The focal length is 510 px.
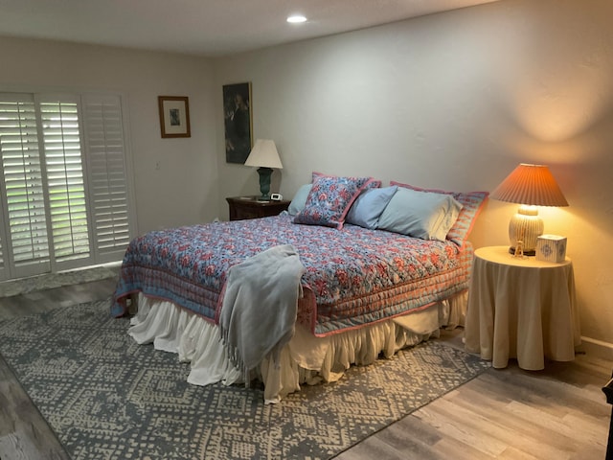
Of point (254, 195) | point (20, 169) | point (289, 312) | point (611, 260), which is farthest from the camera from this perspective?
point (254, 195)

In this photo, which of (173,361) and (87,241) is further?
(87,241)

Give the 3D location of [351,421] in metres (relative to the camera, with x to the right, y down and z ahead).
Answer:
(0.22, 0.92, 2.43)

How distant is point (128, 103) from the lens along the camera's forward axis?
208 inches

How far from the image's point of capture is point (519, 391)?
2.72 meters

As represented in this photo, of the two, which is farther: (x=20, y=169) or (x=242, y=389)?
(x=20, y=169)

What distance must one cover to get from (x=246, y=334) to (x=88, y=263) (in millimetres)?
3271

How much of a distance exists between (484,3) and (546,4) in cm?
43

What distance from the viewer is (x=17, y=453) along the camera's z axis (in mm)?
2203

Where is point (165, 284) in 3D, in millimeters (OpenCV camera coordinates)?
(-929, 356, 3334)

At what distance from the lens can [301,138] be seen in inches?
197

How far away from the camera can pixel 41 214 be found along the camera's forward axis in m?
4.87

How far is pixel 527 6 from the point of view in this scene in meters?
3.20

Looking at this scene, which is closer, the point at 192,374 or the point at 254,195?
the point at 192,374

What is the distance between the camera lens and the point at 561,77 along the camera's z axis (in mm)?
3107

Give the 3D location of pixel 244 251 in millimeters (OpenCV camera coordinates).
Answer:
(-380, 132, 3115)

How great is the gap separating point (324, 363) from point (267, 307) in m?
0.51

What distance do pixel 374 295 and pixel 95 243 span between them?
11.3 ft

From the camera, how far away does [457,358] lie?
3107 mm

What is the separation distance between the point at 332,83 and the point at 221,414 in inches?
123

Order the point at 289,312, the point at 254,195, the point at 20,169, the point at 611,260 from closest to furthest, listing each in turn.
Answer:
the point at 289,312 → the point at 611,260 → the point at 20,169 → the point at 254,195

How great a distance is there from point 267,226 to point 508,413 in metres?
2.20

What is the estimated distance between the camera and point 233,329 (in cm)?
265
